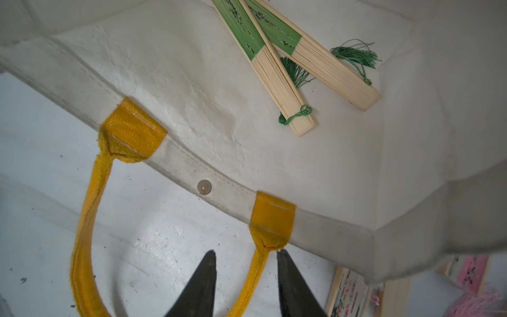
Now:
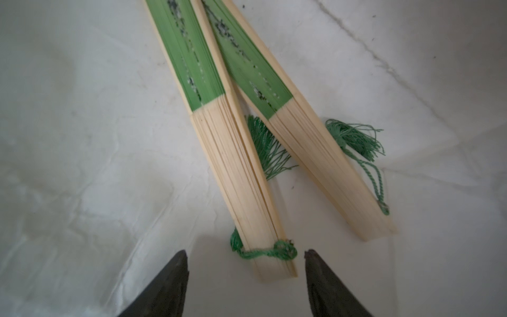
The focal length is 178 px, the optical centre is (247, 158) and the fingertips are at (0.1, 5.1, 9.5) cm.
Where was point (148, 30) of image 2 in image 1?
[223, 30]
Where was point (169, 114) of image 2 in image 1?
[239, 67]
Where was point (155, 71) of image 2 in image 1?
[230, 49]
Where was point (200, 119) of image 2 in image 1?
[255, 62]
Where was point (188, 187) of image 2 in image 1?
[253, 100]
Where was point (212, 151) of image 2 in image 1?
[263, 76]
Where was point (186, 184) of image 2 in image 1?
[252, 98]
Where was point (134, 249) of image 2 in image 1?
[235, 122]
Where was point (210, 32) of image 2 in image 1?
[254, 19]
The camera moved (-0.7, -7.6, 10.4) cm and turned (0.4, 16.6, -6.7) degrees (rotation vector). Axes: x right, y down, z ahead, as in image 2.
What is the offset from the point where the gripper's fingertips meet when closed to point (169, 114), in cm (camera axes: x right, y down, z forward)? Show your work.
In image 1: (239, 67)
Lens distortion: small, but non-square pixels can throw off triangulation
Depth: about 10.9 cm
Right of the camera: about -4.8 cm
Down from the camera: about -2.5 cm
Offset = (right, down, depth) - fingertips = (-4.8, -2.5, 10.9) - (0.1, 5.1, 9.5) = (-4.9, -7.6, 1.4) cm
Between the fingers? no
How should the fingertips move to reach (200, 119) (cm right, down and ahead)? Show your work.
In image 1: (255, 62)
Lens distortion: small, but non-square pixels can throw off triangulation
Depth: about 9.7 cm
Right of the camera = (x - centre x) * depth / focal length = (200 - 247) * 9.7 / 178 = -2.6 cm
Down from the camera = (y - centre y) * depth / focal length = (119 - 158) * 9.7 / 178 = -2.1 cm
Offset = (right, down, depth) - fingertips = (-2.6, -2.1, 9.7) - (0.1, 5.1, 9.5) = (-2.7, -7.2, 0.2) cm
Between the fingers? no
